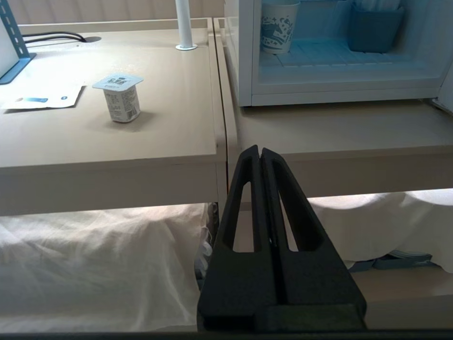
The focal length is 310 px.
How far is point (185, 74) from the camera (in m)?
0.69
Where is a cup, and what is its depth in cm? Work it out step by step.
Location: (120, 96)
Edges: (112, 74), (137, 116)
Span in pixels = √((137 − 112)² + (116 − 74)²) = 49 px
True span ≈ 7.8 cm
Distance from the camera = focal length × true span / span in pixels = 310 × 7.8 / 49 = 49.3 cm
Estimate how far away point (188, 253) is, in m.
0.76
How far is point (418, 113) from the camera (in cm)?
53.8
